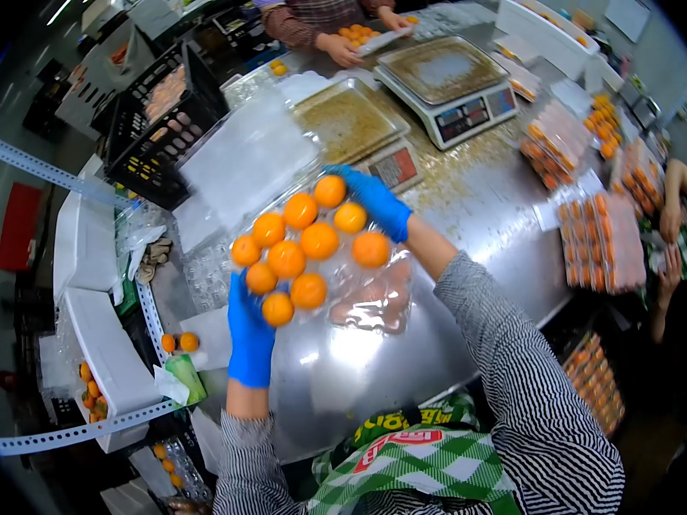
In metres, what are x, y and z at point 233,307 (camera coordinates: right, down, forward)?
(-0.152, 0.069, 0.337)

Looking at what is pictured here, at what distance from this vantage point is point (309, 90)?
0.705 m

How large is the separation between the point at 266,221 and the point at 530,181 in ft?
2.181

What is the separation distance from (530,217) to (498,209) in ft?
0.325

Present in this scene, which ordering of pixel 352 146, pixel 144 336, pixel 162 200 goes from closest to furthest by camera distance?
1. pixel 352 146
2. pixel 144 336
3. pixel 162 200

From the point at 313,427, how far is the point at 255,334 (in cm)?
35.0

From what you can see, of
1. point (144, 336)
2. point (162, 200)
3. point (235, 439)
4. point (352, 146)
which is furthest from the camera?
point (162, 200)

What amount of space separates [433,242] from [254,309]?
0.274 metres

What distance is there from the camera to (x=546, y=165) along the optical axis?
0.485 m

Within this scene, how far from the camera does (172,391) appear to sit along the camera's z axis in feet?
1.701

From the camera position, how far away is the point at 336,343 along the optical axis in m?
0.577

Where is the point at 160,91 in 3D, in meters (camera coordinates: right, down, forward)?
(-0.603, -0.549, 0.577)

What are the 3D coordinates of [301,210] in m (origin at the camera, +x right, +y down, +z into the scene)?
(-0.061, -0.068, 0.374)

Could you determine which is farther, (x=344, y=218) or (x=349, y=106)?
(x=349, y=106)

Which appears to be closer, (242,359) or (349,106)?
(242,359)

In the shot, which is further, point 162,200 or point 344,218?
point 162,200

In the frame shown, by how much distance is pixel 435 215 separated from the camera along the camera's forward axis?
0.579m

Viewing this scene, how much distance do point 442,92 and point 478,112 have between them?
0.413ft

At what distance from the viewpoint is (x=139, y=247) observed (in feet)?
2.154

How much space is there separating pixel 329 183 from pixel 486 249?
40.0 centimetres

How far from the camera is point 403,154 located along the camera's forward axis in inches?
21.64

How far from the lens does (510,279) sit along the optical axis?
0.531m

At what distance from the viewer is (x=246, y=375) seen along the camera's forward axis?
0.317m
